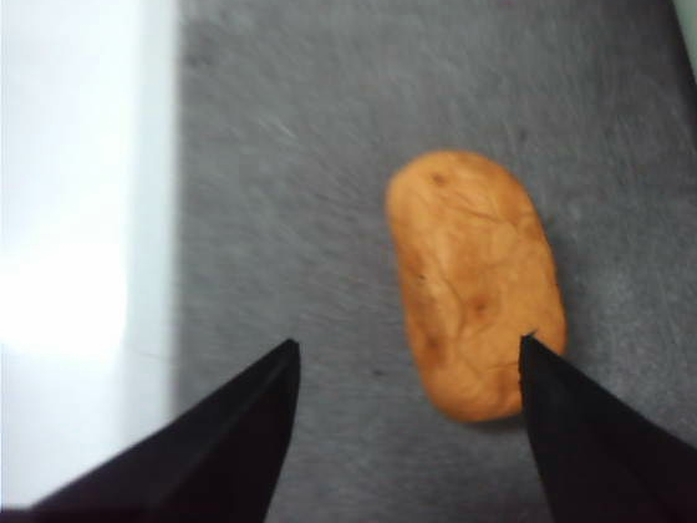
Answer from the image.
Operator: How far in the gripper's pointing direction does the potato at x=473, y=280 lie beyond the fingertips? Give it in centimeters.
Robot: Looks like 4.8 cm.
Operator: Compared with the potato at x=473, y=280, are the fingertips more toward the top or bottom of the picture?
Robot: The fingertips are nearer the bottom of the picture than the potato at x=473, y=280.
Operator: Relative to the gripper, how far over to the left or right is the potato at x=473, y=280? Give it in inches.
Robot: About 0.7 in right.
